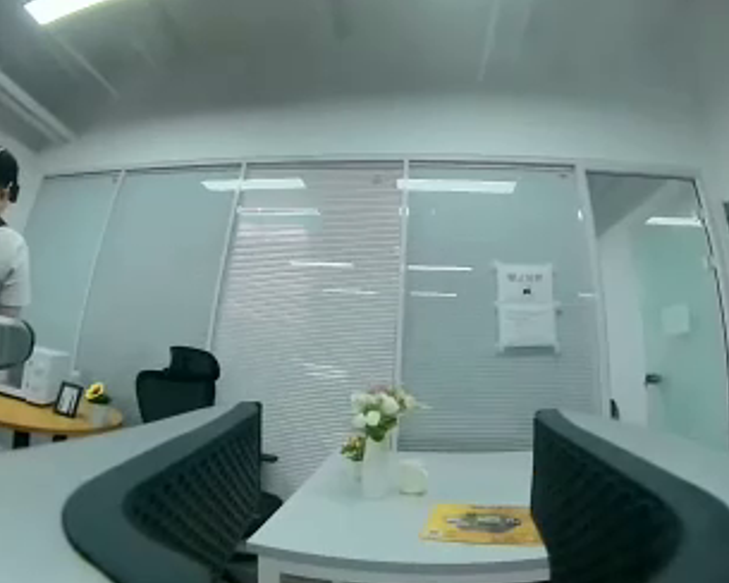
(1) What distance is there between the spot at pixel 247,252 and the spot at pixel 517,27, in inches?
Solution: 93.1 inches
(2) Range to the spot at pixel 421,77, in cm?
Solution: 219.6 centimetres
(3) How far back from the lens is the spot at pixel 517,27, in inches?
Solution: 76.9 inches
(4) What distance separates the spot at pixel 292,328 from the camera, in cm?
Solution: 199.4 centimetres
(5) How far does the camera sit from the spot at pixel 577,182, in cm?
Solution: 190.2 centimetres
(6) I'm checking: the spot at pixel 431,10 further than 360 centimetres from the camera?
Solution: no
